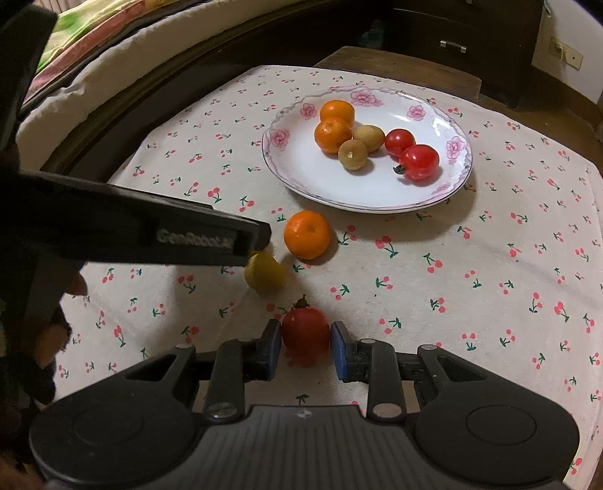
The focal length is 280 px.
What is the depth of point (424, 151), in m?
0.201
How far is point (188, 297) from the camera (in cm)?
20.3
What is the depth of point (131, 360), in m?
0.181
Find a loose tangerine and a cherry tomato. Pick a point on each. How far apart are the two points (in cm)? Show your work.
Loose tangerine: pixel (307, 234), depth ≈ 19.0 cm
Cherry tomato: pixel (304, 333), depth ≈ 13.5 cm
Offset across the image ≈ 5.4 cm
Depth offset = 19.0 - 13.5 = 5.5 cm
Distance = sqrt(offset across the image^2 + depth offset^2) = sqrt(5.4^2 + 5.5^2) = 7.7 cm
